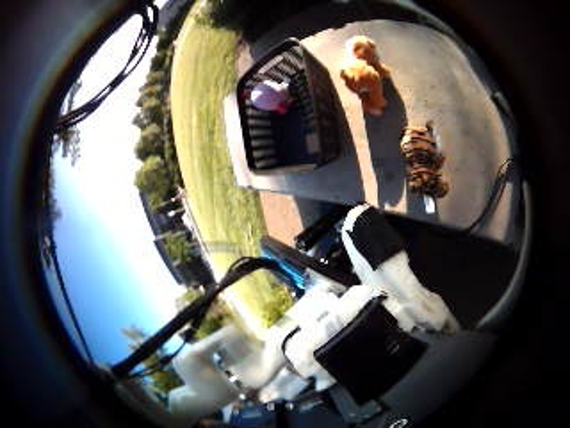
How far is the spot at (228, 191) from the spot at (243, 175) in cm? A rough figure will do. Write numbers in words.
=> one hundred eighty-four centimetres
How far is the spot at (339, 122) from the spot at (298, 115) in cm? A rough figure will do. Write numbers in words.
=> fifteen centimetres
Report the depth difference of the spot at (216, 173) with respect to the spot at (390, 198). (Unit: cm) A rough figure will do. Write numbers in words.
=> two hundred thirty-two centimetres
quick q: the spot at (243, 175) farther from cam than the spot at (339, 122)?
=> yes
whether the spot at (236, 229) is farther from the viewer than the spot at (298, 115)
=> yes
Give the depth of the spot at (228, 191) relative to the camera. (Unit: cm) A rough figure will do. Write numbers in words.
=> two hundred forty-five centimetres
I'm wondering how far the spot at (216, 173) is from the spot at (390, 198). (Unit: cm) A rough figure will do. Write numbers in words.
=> two hundred ninety-seven centimetres
